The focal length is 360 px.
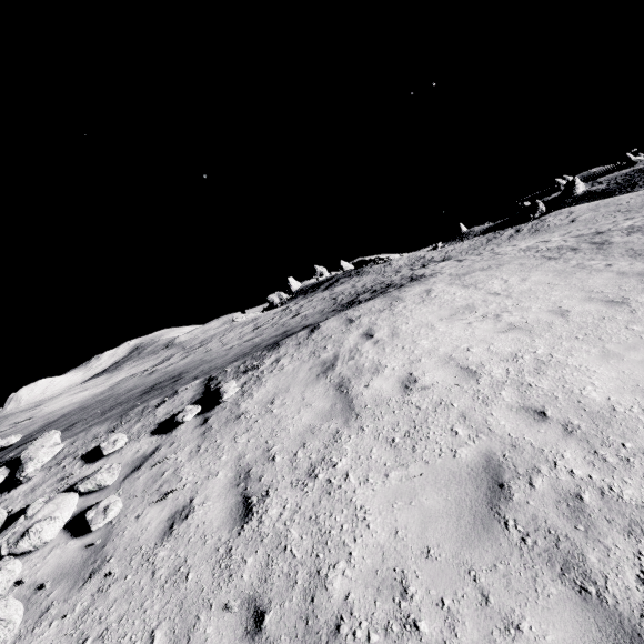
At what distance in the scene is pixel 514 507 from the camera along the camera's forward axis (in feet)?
12.0

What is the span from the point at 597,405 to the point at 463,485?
219 cm

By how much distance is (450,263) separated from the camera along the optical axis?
21.8 meters

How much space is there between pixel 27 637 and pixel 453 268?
1741 centimetres

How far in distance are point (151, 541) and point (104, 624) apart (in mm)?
951

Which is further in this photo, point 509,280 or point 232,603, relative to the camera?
point 509,280

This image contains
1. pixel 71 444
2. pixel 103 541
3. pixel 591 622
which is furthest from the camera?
pixel 71 444

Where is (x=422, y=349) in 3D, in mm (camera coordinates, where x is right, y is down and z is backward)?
(2062, 567, -7260)

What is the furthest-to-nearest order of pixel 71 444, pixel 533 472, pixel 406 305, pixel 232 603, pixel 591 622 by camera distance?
pixel 406 305
pixel 71 444
pixel 533 472
pixel 232 603
pixel 591 622

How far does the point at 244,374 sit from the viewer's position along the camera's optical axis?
865 cm

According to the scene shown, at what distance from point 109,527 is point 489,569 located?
513cm

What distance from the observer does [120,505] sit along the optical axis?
5.33 metres

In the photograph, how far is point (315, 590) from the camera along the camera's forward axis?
3483mm

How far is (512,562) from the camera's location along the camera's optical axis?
3.19 metres

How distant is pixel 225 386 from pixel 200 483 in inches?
90.7

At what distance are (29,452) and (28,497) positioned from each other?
3.08 feet

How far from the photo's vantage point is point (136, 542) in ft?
15.8

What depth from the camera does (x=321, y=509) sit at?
171 inches

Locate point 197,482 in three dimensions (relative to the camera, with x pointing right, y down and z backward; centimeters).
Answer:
(-194, 250, -554)

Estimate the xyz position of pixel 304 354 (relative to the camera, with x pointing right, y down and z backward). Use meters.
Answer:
(-0.42, 0.81, -8.67)

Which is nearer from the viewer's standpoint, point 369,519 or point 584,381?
point 369,519

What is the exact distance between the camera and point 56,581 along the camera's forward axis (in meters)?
4.64

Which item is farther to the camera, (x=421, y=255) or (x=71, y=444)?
(x=421, y=255)
